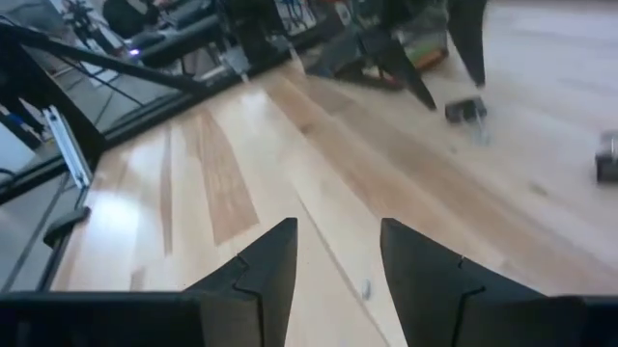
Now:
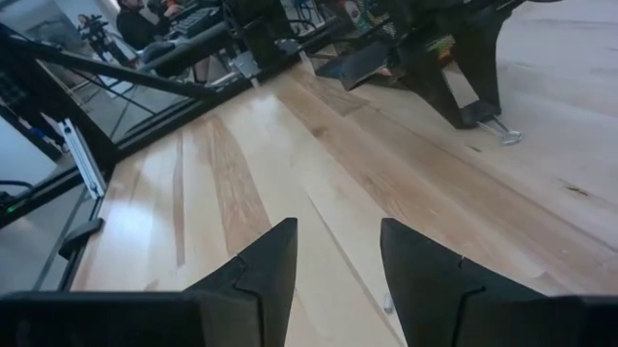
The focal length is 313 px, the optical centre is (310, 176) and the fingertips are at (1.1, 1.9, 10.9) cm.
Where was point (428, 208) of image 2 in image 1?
[406, 204]
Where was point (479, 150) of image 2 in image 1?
[455, 151]
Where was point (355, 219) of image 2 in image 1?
[340, 214]
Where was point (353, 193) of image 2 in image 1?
[338, 189]
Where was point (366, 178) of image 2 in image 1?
[350, 175]
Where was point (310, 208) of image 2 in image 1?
[297, 203]
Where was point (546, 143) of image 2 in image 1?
[515, 145]
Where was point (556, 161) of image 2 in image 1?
[523, 162]
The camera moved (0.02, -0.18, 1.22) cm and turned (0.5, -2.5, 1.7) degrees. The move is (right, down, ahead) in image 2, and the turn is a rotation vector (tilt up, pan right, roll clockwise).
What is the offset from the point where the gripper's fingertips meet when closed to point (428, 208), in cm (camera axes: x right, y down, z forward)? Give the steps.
Match in image 1: (406, 204)
Lens distortion: small
Corrected for the turn = (406, 204) rotated by (-0.5, 2.5, -1.7) degrees = (422, 204)
Shift in x = 422 - 428 = -6 px, too small to triangulate
Estimated depth ≈ 23.4 cm
Right of the camera = (x - centre x) × depth / focal length = (428 - 310) × 23.4 / 313 = 8.8 cm
Down from the camera = (y - centre y) × depth / focal length = (208 - 176) × 23.4 / 313 = 2.4 cm
From the fingertips = (right, down, depth) - fingertips = (8.8, 2.4, 23.4) - (1.1, 1.9, 10.9) = (7.7, 0.5, 12.5) cm
Between the fingers? no
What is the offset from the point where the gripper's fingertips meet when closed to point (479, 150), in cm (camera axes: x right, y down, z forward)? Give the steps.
Match in image 1: (455, 151)
Lens distortion: small
Corrected for the turn = (455, 151) rotated by (-0.5, 2.5, -1.7) degrees = (471, 149)
Shift in x = 471 - 479 = -8 px, too small to triangulate
Estimated depth ≈ 25.6 cm
Right of the camera ≈ 14.0 cm
Down from the camera ≈ -2.1 cm
From the fingertips = (right, down, depth) - fingertips = (14.0, -2.1, 25.6) - (1.1, 1.9, 10.9) = (12.9, -4.0, 14.7) cm
Between the fingers? no
